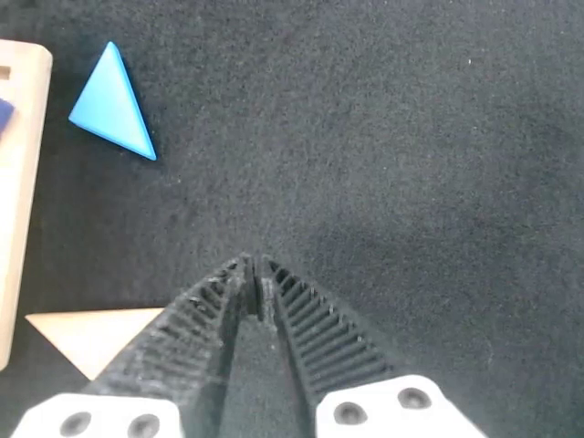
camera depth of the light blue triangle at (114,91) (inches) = 6
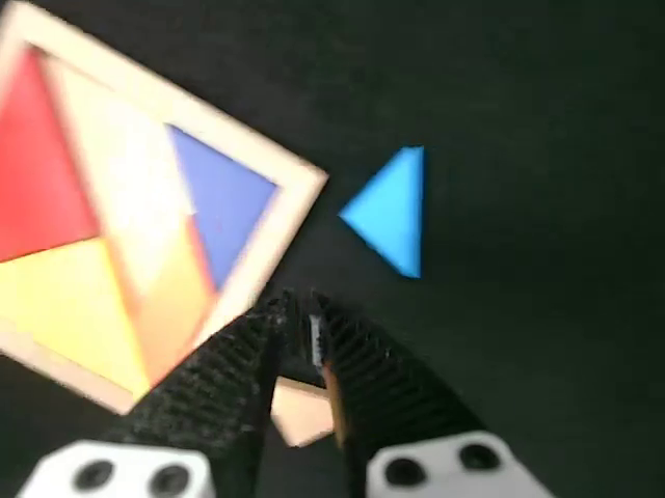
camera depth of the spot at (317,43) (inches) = 7
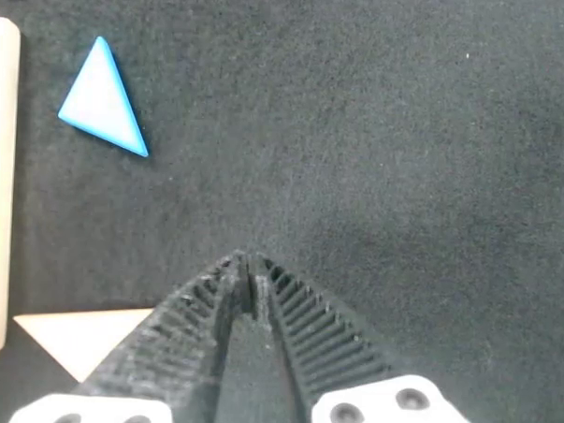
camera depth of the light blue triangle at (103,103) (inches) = 6
